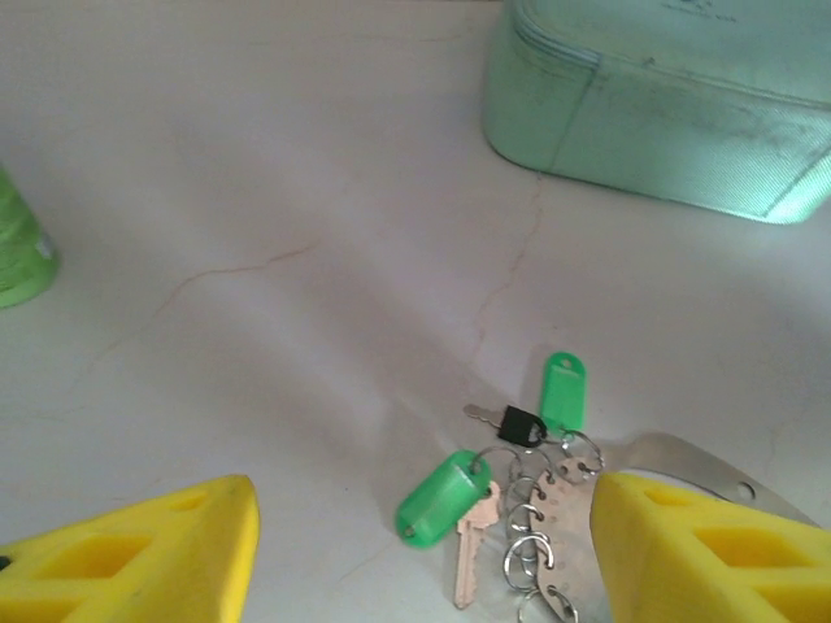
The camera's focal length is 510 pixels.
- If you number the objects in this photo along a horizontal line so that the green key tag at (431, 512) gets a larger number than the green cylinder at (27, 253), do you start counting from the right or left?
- left
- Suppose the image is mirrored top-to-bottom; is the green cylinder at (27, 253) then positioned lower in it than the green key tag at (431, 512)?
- yes
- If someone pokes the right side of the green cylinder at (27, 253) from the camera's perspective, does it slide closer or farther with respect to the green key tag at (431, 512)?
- farther
